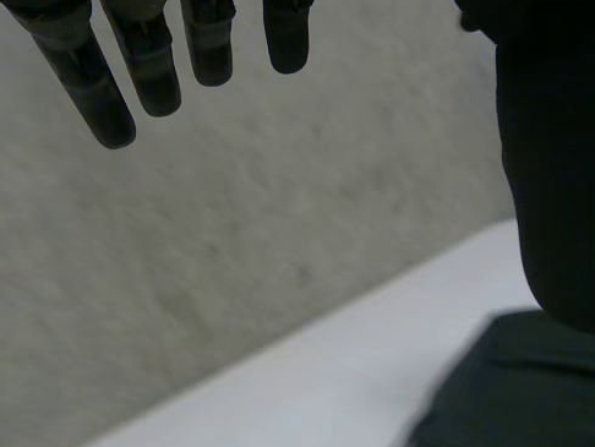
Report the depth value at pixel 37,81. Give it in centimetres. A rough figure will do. 53 centimetres
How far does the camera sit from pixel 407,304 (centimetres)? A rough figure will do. 65 centimetres
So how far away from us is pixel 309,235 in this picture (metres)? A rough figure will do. 0.69 metres
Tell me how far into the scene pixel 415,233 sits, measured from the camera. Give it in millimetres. 795 millimetres
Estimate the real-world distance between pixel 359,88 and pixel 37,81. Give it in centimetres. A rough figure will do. 44 centimetres
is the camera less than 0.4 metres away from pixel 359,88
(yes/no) no
